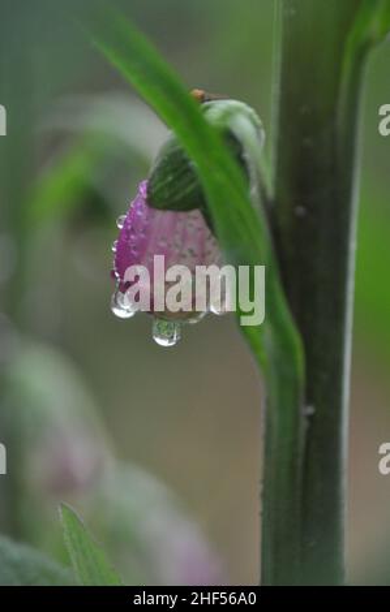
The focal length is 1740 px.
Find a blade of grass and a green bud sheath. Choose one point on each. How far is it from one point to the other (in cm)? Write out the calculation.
Blade of grass: pixel (238, 249), depth ≈ 16.1 cm
Green bud sheath: pixel (183, 172), depth ≈ 17.3 cm
Gap across the image ≈ 1.0 cm
Depth gap = 17.3 - 16.1 = 1.2 cm
Distance = √(gap across the image² + depth gap²) = √(1.0² + 1.2²) = 1.6 cm
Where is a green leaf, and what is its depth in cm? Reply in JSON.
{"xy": [86, 552], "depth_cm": 17.4}
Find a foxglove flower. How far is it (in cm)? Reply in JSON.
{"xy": [179, 227], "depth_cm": 17.9}
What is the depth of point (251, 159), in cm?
16.9
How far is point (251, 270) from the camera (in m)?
0.16
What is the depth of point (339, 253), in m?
0.17
